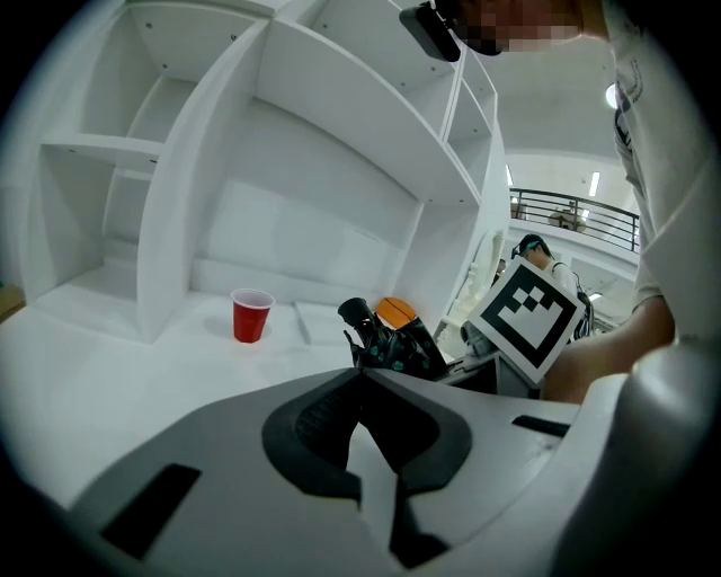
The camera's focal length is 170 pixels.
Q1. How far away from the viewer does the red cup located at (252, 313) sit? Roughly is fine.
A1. Roughly 25 centimeters.

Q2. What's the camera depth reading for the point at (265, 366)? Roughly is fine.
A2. It's 24 centimeters away.

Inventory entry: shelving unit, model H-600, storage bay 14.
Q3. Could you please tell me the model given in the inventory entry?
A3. H-600

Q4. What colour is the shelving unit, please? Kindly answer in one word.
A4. White

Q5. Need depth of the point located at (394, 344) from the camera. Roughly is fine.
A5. Depth: 13 centimeters.

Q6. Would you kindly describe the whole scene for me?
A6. A gripper reaches over a white surface in front of a white shelving unit, with a cup and a black patterned item on the surface. To the right, part of a person is close to the camera, near a square black-and-white marker. Another person and a balcony railing can be seen in the background.

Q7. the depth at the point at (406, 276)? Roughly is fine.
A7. The camera is 71 centimeters from the point at (406, 276).

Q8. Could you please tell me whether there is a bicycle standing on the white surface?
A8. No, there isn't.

